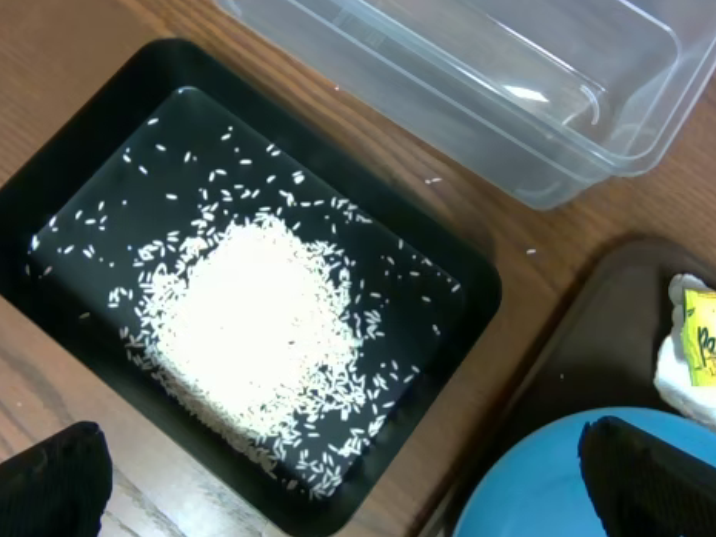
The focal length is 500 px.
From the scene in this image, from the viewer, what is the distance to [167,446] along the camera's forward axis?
296 mm

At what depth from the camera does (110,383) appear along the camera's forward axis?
0.277m

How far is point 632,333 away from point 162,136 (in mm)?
339

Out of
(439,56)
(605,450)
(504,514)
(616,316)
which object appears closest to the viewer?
(605,450)

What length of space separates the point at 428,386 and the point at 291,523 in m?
0.111

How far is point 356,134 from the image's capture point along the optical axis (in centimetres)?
35.0

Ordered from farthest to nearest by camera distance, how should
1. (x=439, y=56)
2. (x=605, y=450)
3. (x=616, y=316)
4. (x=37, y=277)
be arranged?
(x=616, y=316) > (x=37, y=277) > (x=439, y=56) > (x=605, y=450)

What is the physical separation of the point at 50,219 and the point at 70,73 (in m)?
0.109

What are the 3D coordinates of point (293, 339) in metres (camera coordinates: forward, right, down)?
(0.313, -0.041, 0.044)

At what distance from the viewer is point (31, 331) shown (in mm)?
305

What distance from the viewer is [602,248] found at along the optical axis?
34.5cm

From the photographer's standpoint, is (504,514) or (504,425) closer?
(504,514)

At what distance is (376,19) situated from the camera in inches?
10.52

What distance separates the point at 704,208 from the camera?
0.358m

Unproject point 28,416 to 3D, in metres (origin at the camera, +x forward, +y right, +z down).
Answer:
(0.294, -0.200, 0.090)

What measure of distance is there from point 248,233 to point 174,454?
144mm

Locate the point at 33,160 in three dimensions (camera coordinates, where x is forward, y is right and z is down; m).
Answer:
(0.287, -0.192, -0.064)

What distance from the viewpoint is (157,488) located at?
29.1cm

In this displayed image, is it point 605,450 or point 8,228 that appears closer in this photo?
point 605,450

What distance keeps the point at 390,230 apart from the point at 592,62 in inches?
7.82

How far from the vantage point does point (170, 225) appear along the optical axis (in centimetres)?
32.3

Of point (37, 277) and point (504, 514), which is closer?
point (504, 514)

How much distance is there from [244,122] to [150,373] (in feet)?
0.578
